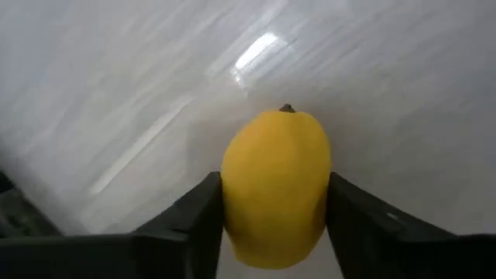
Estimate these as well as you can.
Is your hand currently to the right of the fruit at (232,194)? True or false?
true

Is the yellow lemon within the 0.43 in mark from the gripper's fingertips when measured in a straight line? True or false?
false

